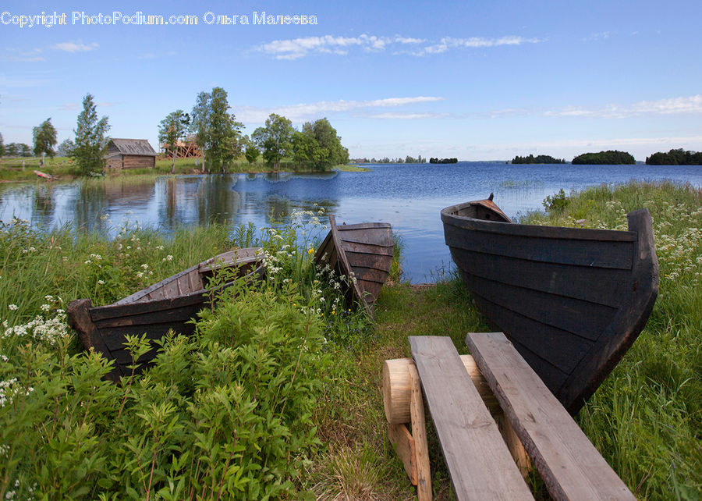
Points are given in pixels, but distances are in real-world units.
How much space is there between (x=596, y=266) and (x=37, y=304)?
18.4 ft

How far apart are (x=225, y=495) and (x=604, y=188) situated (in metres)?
17.9

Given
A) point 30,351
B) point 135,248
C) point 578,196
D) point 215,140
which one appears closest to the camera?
point 30,351

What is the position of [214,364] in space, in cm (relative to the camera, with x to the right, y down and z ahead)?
(-75, 63, 228)

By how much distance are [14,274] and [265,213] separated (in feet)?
56.5

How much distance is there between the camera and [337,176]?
66250mm

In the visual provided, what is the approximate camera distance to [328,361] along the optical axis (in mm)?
2850

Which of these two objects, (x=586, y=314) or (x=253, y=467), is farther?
(x=586, y=314)

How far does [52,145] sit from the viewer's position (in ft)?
184

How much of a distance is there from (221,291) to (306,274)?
275 centimetres

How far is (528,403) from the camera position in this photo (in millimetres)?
2312

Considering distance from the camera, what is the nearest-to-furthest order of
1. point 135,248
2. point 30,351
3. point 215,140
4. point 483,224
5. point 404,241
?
1. point 30,351
2. point 483,224
3. point 135,248
4. point 404,241
5. point 215,140

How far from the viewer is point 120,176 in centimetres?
4434

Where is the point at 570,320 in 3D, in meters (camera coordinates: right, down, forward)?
(1.72, 0.55, 3.22)

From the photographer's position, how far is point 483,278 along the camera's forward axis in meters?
4.44

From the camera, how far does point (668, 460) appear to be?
7.97 ft

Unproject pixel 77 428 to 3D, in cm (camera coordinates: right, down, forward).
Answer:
(-116, 75, 174)

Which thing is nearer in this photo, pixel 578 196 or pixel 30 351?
pixel 30 351

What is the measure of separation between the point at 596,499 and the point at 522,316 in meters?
2.24

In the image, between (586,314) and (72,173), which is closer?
(586,314)

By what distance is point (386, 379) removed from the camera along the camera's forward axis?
276 cm

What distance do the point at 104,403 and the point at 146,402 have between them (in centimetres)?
43

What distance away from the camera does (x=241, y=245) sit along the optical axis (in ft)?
29.4
